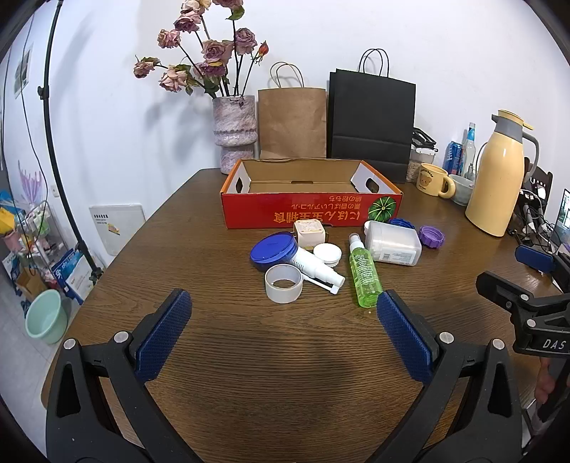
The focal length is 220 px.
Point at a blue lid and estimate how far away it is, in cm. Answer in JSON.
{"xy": [280, 245], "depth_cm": 28.8}
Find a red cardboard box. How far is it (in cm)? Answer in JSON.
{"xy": [270, 193], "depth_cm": 34.5}
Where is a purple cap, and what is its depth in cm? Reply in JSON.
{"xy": [430, 237], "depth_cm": 32.7}
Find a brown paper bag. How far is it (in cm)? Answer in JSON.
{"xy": [291, 114], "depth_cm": 57.8}
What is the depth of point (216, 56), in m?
0.372
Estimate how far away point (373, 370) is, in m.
0.168
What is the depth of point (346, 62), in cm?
52.3
